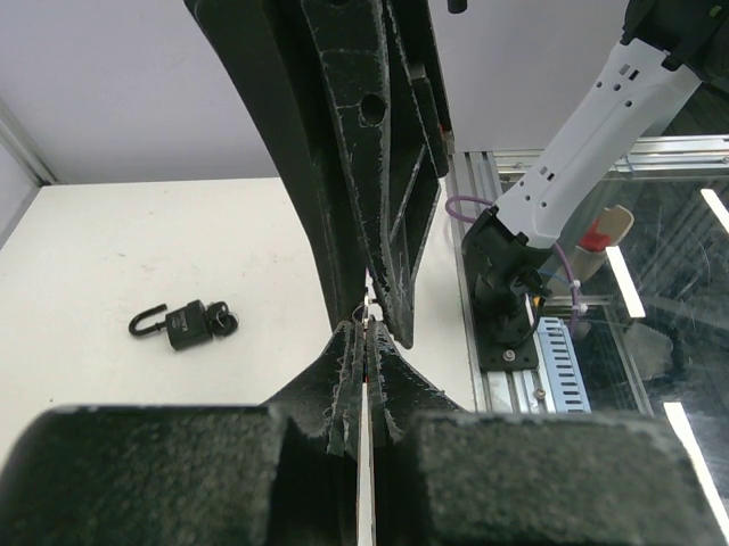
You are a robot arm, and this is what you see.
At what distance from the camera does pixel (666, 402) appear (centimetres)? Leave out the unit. 50.0
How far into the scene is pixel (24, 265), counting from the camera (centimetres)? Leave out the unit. 66.8
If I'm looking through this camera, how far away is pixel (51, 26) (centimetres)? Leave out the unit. 61.1
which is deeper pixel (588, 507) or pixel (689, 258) pixel (689, 258)
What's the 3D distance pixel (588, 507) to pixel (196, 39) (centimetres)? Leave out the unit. 73.2
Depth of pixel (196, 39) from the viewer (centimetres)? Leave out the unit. 62.1
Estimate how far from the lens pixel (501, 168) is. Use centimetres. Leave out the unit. 74.7
